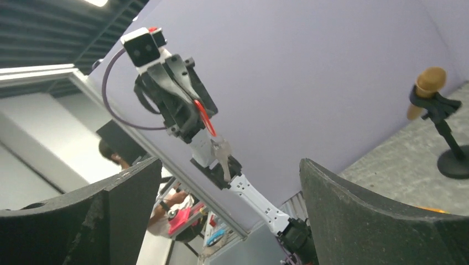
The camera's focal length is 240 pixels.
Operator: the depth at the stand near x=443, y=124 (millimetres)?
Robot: Approx. 559 mm
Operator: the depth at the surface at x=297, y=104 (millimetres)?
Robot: Approx. 873 mm
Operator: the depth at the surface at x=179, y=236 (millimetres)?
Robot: Approx. 1609 mm
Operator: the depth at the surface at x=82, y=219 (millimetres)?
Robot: Approx. 74 mm
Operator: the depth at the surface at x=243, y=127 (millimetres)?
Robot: Approx. 897 mm
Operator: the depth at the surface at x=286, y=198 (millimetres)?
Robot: Approx. 991 mm
